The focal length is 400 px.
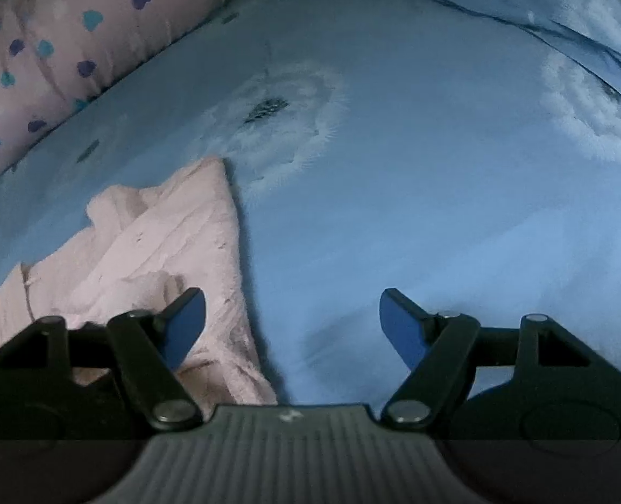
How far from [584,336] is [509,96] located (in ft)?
0.59

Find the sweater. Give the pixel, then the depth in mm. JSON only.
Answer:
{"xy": [174, 255], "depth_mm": 276}

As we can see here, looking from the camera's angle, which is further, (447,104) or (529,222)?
(447,104)

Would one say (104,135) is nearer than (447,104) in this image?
No

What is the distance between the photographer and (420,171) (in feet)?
0.81

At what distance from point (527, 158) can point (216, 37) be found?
574 mm

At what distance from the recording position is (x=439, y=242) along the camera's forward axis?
0.21 meters

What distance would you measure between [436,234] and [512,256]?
46 millimetres

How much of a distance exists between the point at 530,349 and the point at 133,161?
1.500 feet

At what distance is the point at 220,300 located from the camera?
230mm

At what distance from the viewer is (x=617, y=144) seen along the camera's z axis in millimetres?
186

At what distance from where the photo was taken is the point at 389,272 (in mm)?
217

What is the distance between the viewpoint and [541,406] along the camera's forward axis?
0.06m

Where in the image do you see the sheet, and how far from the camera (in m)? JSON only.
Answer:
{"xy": [394, 201], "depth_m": 0.241}

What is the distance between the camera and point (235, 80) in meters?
0.45

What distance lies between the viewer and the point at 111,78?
0.69 metres

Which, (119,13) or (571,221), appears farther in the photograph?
(119,13)

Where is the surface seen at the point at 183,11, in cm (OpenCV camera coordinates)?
(-24.2, -45.4, 63.3)

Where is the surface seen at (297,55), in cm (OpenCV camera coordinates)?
(-1.3, -22.3, 41.6)
